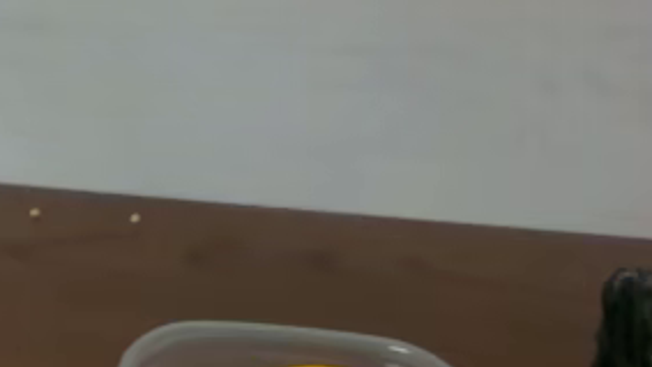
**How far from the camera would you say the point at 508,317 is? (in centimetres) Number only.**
56.4

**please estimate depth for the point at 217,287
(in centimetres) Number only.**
52.9

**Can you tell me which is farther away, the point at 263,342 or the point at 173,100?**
point at 173,100

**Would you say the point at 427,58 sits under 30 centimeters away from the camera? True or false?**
False

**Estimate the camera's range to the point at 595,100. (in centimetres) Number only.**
66.7

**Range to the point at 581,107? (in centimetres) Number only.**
66.7

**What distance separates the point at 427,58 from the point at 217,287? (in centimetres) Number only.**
25.5

